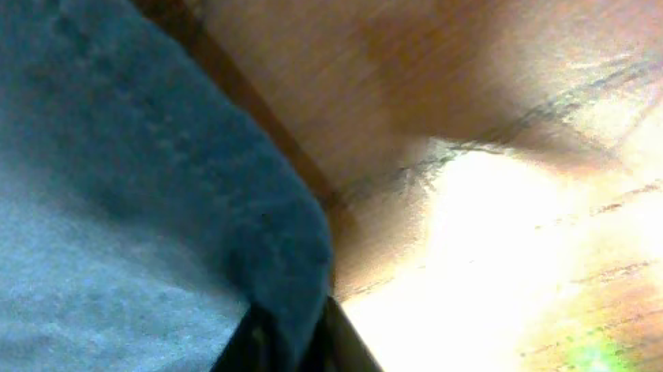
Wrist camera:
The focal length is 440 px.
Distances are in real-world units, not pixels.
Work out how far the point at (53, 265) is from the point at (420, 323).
3.2 inches

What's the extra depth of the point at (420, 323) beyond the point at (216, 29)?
1.5 inches

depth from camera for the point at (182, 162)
2.8 inches

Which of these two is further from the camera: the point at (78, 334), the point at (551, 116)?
The point at (78, 334)

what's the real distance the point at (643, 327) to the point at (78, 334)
4.9 inches

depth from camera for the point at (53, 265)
3.6 inches

